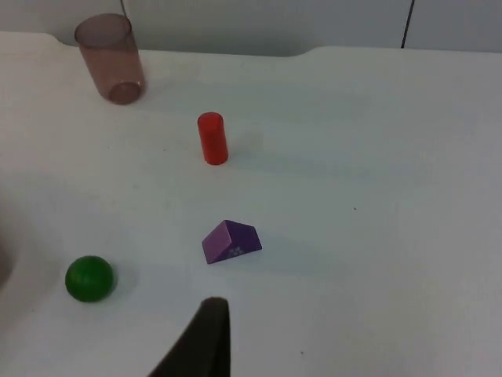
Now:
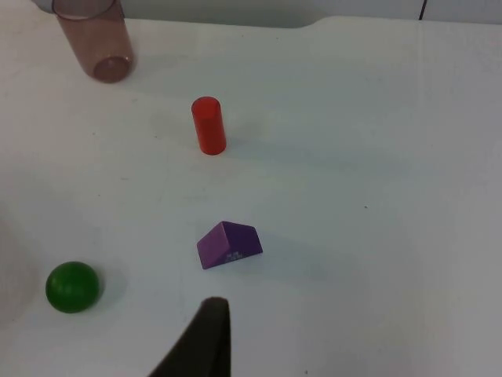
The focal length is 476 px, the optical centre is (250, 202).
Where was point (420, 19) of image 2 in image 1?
[402, 47]
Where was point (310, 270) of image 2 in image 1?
[305, 264]
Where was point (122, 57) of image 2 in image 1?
[134, 83]
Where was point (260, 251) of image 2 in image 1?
[260, 248]
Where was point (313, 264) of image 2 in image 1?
[307, 259]
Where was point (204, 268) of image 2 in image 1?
[208, 263]
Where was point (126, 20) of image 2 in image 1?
[140, 50]
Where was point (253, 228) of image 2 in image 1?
[253, 227]
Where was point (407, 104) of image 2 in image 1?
[392, 120]
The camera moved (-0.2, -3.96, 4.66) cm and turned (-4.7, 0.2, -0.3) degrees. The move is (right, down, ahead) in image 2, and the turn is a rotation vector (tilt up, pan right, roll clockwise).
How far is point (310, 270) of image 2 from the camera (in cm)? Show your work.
In image 1: (305, 264)
Lens distortion: small
Without the rotation = (305, 264) rotated by (4.7, -0.2, 0.3) degrees = (303, 225)
Shift in y = 225 - 270 = -45 px
Pixels from centre = 225 - 202 = 23 px
Depth = (focal length * move down - pixels from centre * move ahead) / shift = (476 * (-3.96) - 23 * 4.66) / (-45) = (-1884.96 - 107.18) / (-45) = -1992.14 / (-45) = 44.3 cm
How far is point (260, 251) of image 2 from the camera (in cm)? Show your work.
In image 1: (260, 248)
Lens distortion: small
Without the rotation = (260, 248) rotated by (4.7, -0.2, 0.3) degrees = (258, 209)
Shift in y = 209 - 251 = -42 px
Pixels from centre = 209 - 202 = 7 px
Depth = (focal length * move down - pixels from centre * move ahead) / shift = (476 * (-3.96) - 7 * 4.66) / (-42) = (-1884.96 - 32.62) / (-42) = -1917.58 / (-42) = 45.7 cm
